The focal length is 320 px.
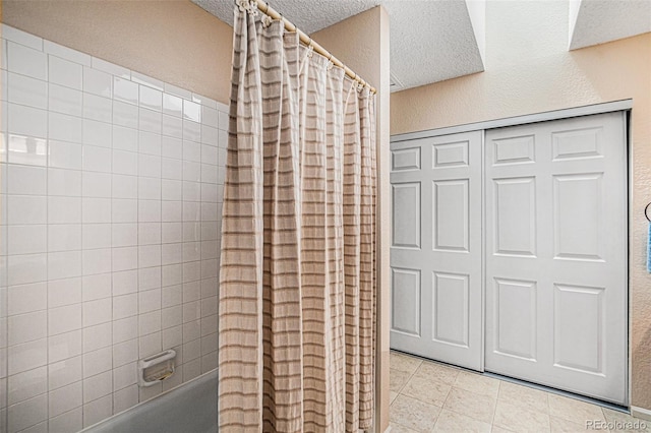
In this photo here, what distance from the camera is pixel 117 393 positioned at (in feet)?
4.86

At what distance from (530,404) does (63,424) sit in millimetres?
2589

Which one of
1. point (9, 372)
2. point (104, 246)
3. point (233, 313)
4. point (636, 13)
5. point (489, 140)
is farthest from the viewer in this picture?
point (489, 140)

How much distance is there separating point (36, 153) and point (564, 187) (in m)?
2.94

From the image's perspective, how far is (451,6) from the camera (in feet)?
5.68

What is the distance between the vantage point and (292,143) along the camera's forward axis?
1119mm

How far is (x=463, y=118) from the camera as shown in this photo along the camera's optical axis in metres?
2.56

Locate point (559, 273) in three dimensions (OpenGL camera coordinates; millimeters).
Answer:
(1642, -402, -2244)

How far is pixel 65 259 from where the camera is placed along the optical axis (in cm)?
132

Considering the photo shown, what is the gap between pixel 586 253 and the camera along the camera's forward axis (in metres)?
2.15

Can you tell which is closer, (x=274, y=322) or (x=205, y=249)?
(x=274, y=322)

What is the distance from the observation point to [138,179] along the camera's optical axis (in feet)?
5.12

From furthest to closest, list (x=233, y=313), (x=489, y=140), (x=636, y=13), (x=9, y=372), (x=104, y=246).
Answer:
(x=489, y=140), (x=636, y=13), (x=104, y=246), (x=9, y=372), (x=233, y=313)

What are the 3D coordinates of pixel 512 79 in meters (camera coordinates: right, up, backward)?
(1.38, 1.01, -2.36)

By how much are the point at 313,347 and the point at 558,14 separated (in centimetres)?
266

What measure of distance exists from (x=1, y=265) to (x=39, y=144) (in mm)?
468

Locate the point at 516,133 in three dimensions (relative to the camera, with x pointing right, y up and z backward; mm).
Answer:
(1432, 622, -2406)

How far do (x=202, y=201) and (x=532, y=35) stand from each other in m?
2.53

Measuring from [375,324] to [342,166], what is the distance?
0.91m

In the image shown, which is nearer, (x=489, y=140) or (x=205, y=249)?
(x=205, y=249)

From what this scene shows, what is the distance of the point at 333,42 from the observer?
1909 mm

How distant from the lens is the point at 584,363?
7.09 ft

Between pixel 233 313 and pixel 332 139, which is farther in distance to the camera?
pixel 332 139
